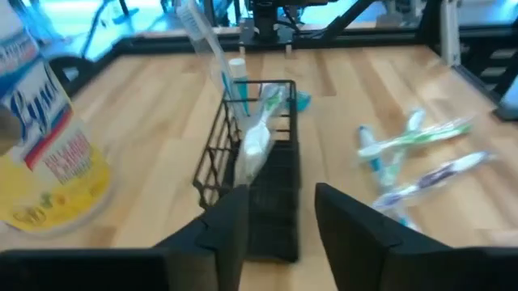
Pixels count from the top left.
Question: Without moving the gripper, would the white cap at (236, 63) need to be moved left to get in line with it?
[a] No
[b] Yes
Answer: a

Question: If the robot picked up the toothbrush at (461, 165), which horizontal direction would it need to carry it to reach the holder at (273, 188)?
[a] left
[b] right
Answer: a

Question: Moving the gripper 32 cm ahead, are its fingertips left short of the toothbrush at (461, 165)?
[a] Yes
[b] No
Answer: b

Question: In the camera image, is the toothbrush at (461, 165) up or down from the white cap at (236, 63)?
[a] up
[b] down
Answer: b

